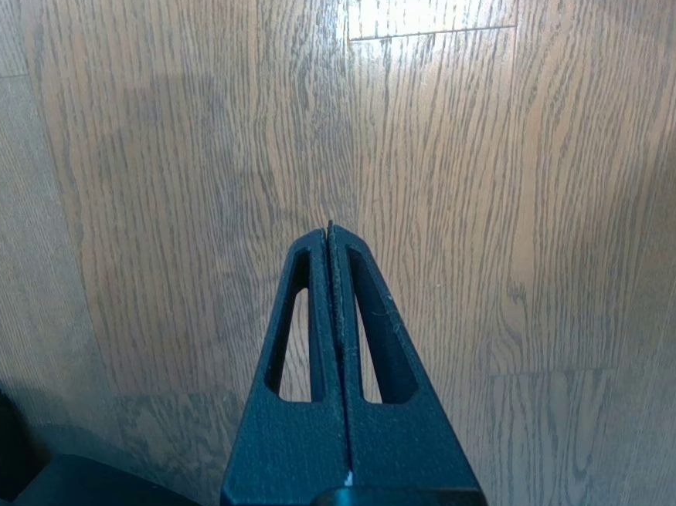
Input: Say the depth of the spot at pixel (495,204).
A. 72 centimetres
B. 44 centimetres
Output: B. 44 centimetres
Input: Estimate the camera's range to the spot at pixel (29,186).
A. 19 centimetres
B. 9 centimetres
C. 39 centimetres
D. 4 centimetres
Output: C. 39 centimetres
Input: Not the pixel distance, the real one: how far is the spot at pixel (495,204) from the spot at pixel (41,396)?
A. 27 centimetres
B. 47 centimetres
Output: B. 47 centimetres
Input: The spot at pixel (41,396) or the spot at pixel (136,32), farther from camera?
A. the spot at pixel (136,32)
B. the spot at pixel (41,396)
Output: B. the spot at pixel (41,396)
